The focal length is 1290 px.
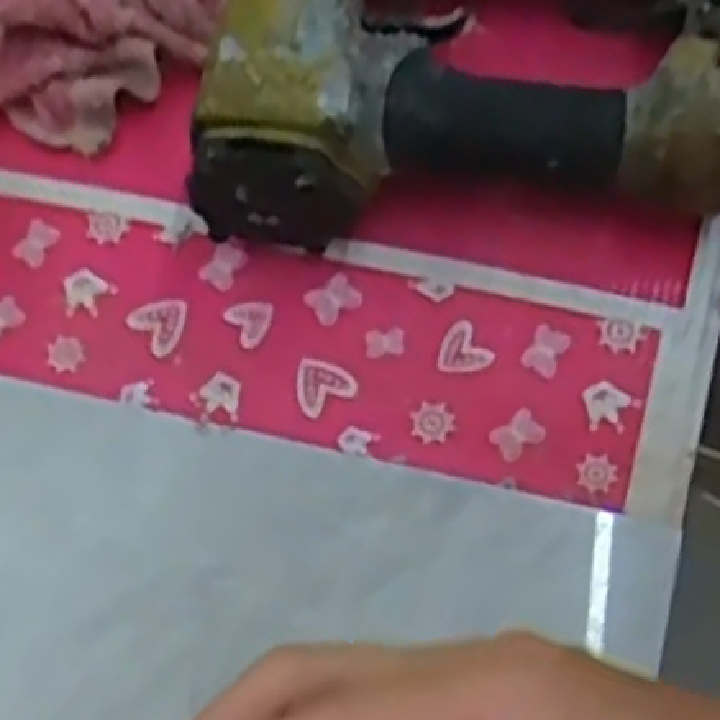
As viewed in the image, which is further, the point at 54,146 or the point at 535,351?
the point at 54,146

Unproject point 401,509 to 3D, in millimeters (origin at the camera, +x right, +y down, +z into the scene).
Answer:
(14, 51, 436)

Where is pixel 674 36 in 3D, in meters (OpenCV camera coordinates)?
(0.120, -0.122, 0.503)

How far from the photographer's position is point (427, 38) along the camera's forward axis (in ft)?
1.63

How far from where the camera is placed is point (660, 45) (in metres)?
0.51

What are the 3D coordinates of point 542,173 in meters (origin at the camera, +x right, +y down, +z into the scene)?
(0.065, -0.066, 0.467)

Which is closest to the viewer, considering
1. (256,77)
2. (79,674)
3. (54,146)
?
(79,674)

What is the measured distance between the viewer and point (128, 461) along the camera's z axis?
17.52 inches

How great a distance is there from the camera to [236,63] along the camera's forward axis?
45.8 centimetres

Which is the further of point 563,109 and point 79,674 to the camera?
point 563,109

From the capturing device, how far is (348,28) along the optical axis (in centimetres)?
47.5

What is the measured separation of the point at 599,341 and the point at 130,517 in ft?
0.59

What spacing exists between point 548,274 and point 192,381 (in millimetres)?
137

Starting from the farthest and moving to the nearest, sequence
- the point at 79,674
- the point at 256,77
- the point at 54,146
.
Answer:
the point at 54,146 > the point at 256,77 > the point at 79,674

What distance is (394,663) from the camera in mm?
282

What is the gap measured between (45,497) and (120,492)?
26 millimetres

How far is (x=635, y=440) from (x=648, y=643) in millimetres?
74

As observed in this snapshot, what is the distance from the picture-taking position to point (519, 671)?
27.5 centimetres

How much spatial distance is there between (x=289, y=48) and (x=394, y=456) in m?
0.15

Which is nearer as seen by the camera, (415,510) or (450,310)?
(415,510)

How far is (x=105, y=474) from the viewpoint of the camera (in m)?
0.44

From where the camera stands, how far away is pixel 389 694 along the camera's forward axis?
0.27 metres

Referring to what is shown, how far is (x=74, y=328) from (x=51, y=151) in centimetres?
7.8
